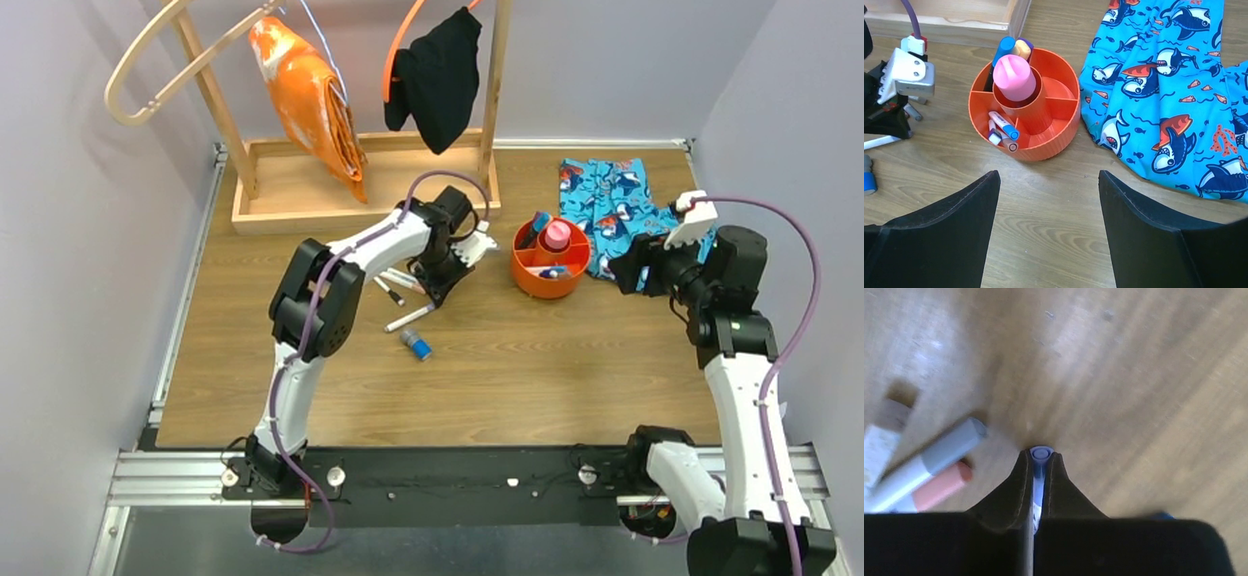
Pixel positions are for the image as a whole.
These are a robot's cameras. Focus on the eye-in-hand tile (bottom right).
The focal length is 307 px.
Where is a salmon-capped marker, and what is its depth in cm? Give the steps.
Location: (941, 487)
Edge pixels: (925, 484), (938, 504)
Span in pixels = sqrt((938 - 925)^2 + (504 - 484)^2) = 24 px
Physical span: about 1.1 cm
Depth = focal length * physical span / span in pixels = 307 * 1.1 / 24 = 14.1 cm
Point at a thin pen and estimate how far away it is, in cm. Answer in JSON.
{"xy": [1041, 455], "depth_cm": 13.8}
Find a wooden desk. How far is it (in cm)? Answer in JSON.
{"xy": [1156, 345], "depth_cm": 13.3}
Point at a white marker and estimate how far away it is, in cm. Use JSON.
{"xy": [866, 467], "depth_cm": 12.0}
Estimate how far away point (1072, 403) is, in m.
0.14
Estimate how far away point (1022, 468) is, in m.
0.12
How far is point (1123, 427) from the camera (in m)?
0.16
